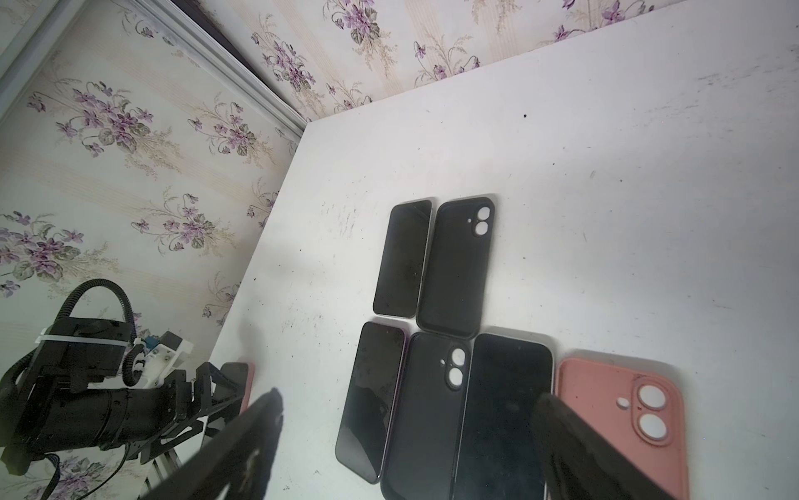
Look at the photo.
In this photo, the way the exposed phone at [403, 248] must go, left or right, to reach the pink phone case at [592, 386] is right.
the pink phone case at [592, 386] is the destination; in depth from the camera, the exposed phone at [403, 248] goes closer
